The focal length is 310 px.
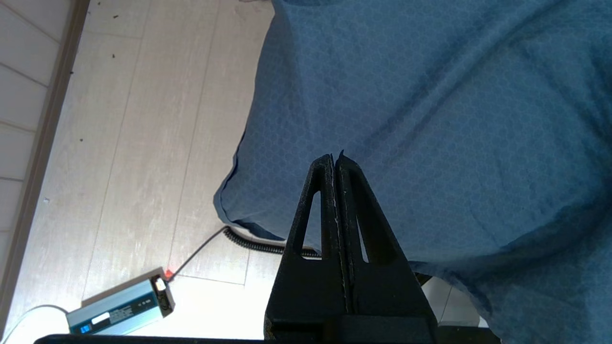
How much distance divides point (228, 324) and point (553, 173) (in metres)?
0.89

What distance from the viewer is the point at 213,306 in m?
0.91

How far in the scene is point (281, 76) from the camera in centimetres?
27.2

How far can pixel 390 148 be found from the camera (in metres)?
0.25

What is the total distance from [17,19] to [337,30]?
1.03 metres

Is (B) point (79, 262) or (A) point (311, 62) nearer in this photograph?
(A) point (311, 62)

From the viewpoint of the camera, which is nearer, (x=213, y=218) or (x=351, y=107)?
(x=351, y=107)

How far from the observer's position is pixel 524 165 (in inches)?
9.77

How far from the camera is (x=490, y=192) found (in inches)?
10.11

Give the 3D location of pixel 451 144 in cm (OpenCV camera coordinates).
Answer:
(11.5, -2.5, 24.8)

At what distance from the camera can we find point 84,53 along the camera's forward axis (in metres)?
0.99

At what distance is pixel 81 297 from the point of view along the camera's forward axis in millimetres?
915

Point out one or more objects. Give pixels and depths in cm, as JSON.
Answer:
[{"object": "silver power box", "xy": [119, 307], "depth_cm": 86.9}]

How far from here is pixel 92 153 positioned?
0.97m

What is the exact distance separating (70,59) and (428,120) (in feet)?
3.81

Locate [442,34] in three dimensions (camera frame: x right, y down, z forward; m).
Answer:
(0.102, -0.107, 0.235)

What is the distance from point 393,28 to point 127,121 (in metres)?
0.97

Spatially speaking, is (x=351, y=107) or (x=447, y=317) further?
(x=447, y=317)
